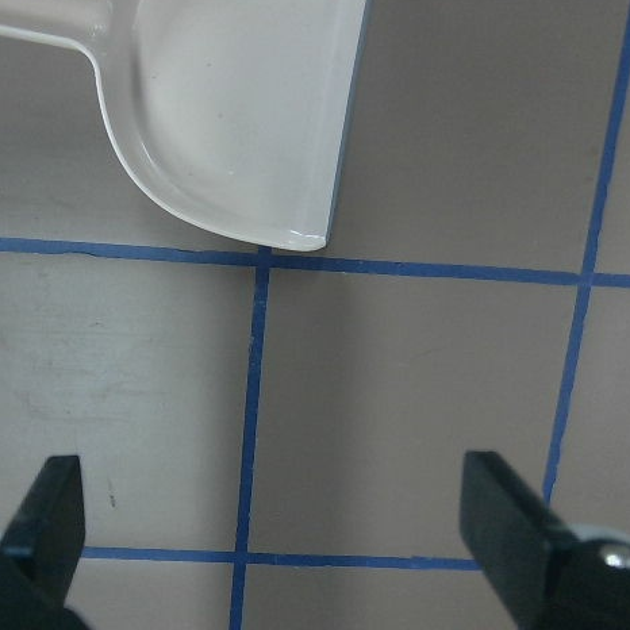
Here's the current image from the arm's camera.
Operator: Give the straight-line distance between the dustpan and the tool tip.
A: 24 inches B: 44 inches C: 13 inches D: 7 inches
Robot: C
